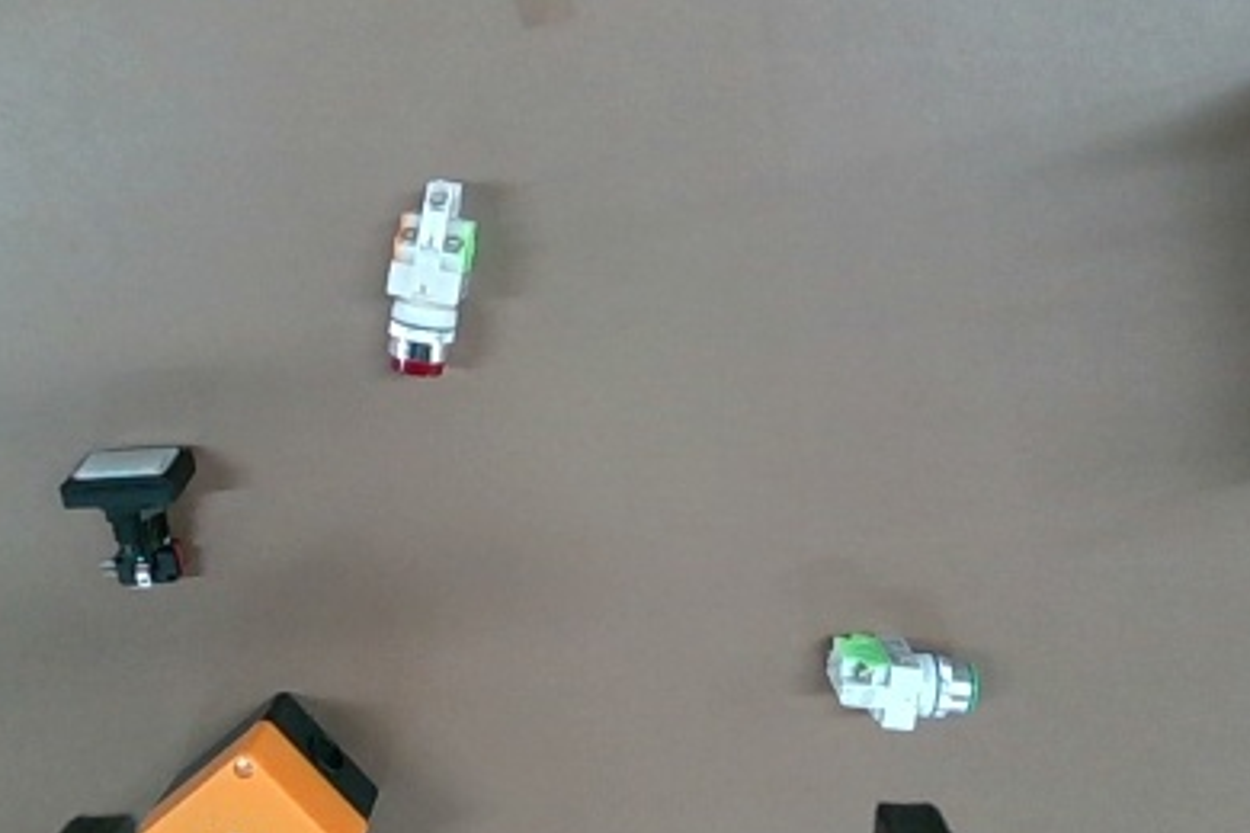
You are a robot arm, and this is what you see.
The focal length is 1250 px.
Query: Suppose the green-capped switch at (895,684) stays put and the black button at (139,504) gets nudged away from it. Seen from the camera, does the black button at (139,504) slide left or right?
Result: left
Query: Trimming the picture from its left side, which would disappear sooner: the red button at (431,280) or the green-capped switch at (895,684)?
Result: the red button
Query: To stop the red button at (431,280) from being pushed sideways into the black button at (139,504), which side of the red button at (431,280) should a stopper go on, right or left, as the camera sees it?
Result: left
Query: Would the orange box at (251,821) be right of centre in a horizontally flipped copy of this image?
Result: yes
